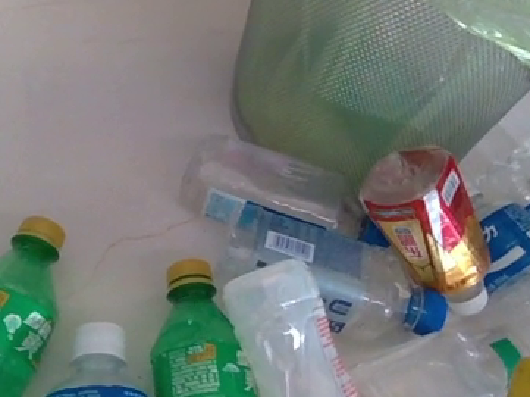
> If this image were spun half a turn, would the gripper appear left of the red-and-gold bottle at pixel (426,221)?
No.
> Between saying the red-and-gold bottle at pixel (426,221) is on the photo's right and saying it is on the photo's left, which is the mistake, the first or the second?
The second.
